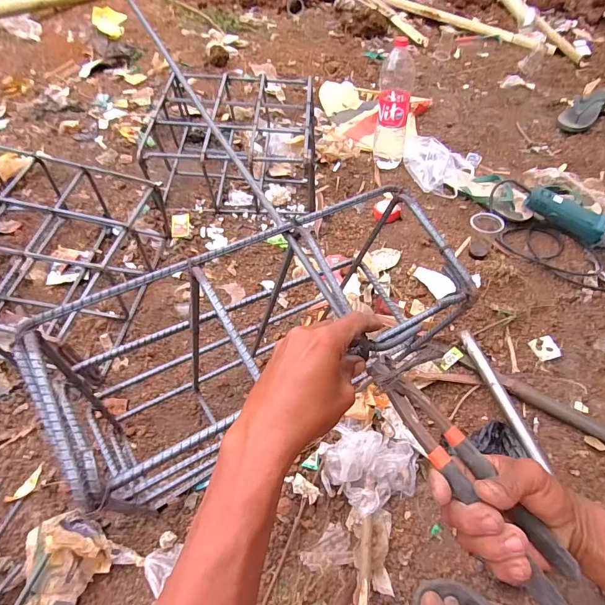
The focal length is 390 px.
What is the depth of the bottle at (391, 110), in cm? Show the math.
Endpoints: (403, 36), (383, 169)
Real size ≈ 36.1 cm
Size in pixels = sqrt((403 - 383)^2 + (169 - 36)^2) = 134 px
Depth = focal length * real size / size in pixels = 390 * 36.1 / 134 = 105.1 cm
